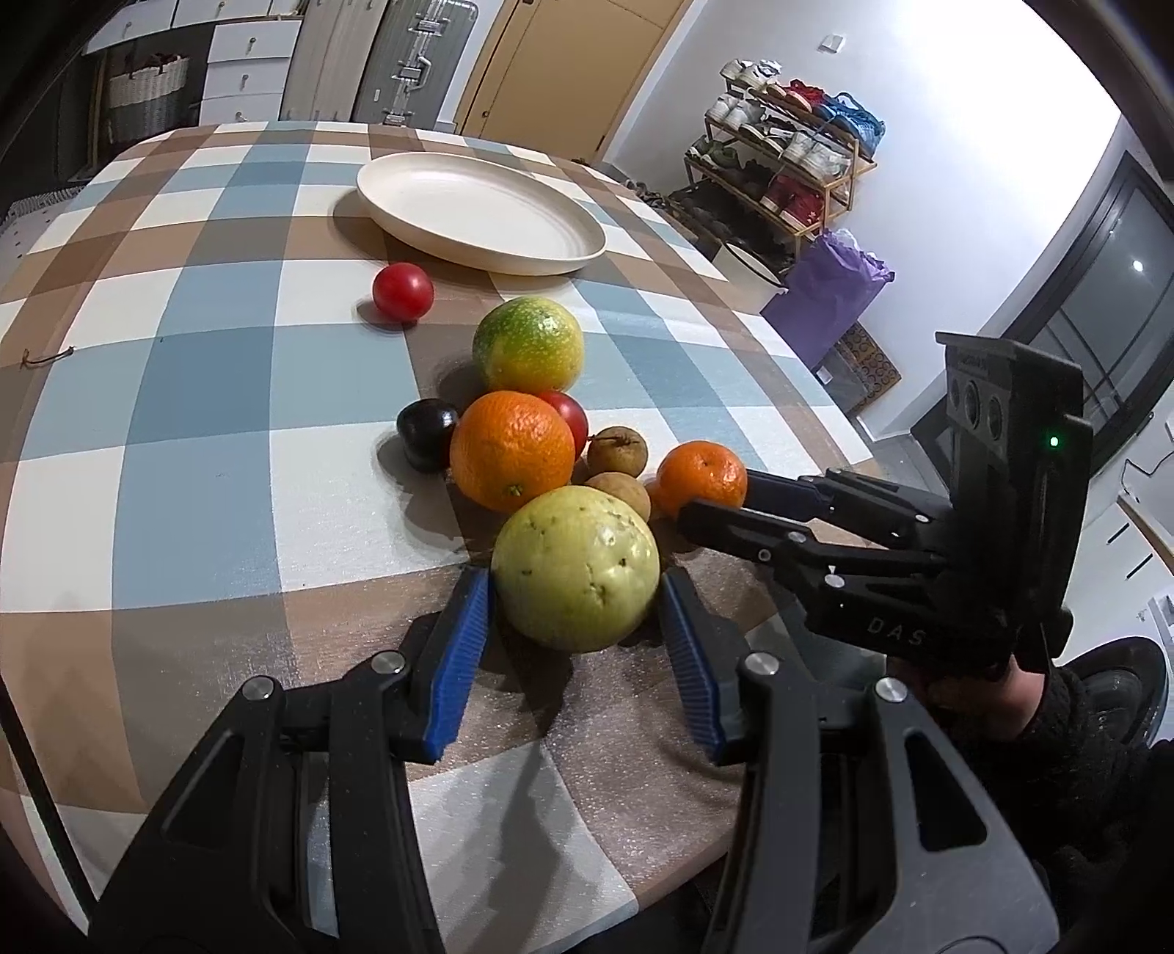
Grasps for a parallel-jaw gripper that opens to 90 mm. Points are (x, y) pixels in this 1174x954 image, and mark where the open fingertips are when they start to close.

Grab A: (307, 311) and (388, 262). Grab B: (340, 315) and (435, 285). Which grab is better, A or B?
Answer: B

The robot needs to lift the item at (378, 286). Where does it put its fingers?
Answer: [[349, 299], [448, 315]]

